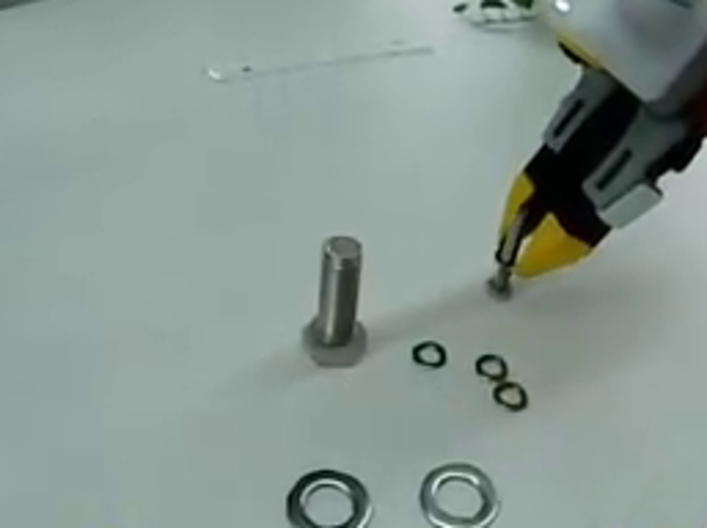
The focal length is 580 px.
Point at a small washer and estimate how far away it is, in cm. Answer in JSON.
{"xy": [323, 479], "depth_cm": 25.1}
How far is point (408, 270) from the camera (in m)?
0.36
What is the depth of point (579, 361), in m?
0.32
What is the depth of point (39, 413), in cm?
26.1
